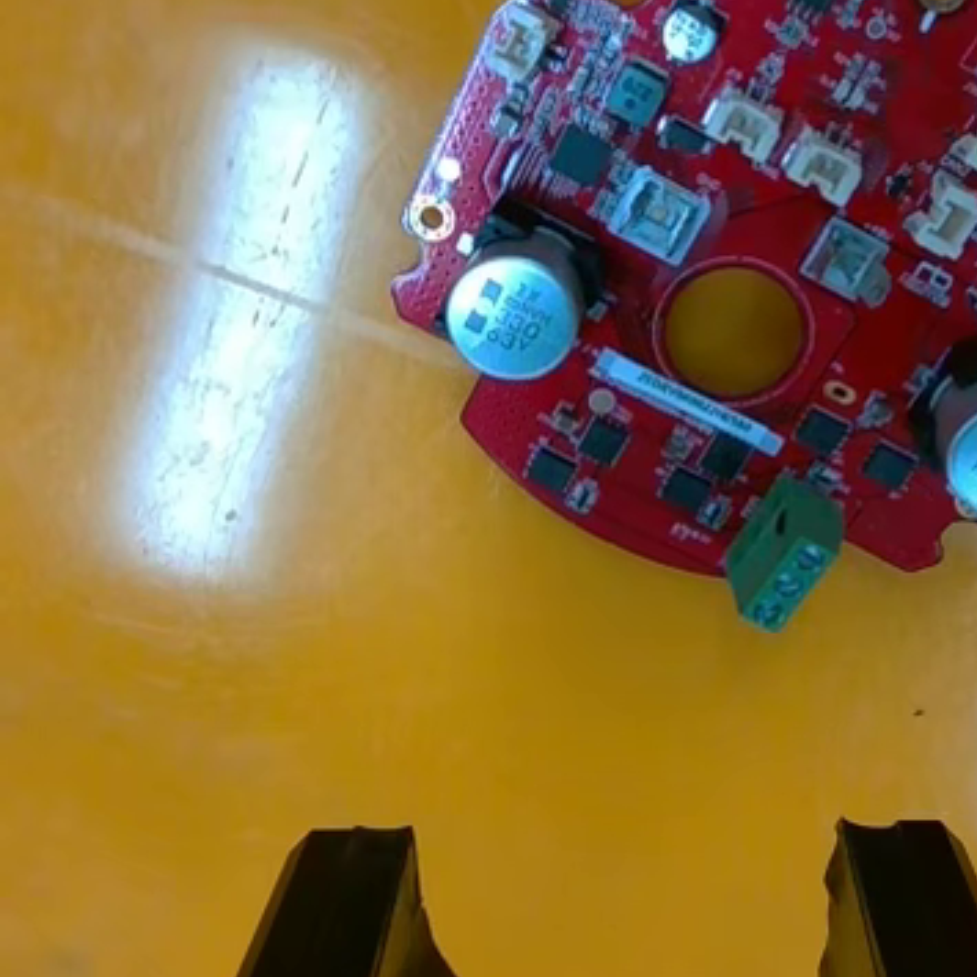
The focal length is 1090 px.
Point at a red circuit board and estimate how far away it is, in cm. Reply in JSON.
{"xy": [901, 94], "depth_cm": 13.1}
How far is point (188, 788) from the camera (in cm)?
16.8
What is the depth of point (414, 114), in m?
0.143
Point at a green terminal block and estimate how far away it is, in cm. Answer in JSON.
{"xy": [791, 535], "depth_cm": 14.1}
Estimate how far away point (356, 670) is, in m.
0.163
